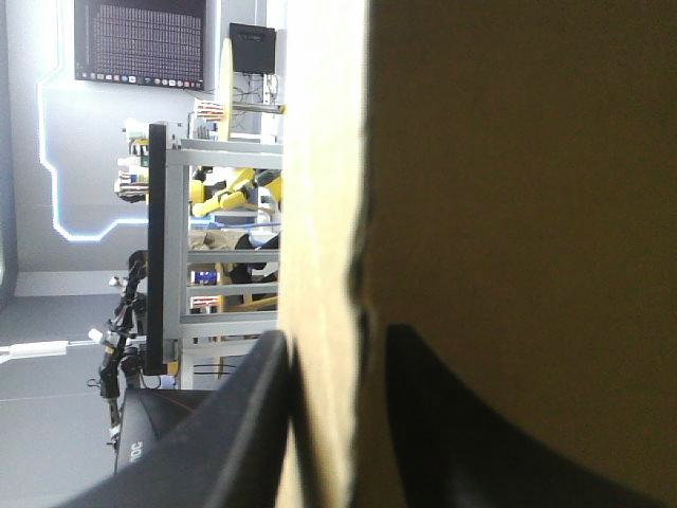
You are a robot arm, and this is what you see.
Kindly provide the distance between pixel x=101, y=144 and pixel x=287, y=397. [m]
5.29
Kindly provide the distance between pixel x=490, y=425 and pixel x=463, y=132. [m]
0.06
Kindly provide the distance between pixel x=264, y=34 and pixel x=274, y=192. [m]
2.22
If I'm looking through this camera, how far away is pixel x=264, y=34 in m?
4.87
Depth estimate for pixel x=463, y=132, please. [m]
0.11
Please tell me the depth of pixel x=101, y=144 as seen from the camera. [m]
4.87
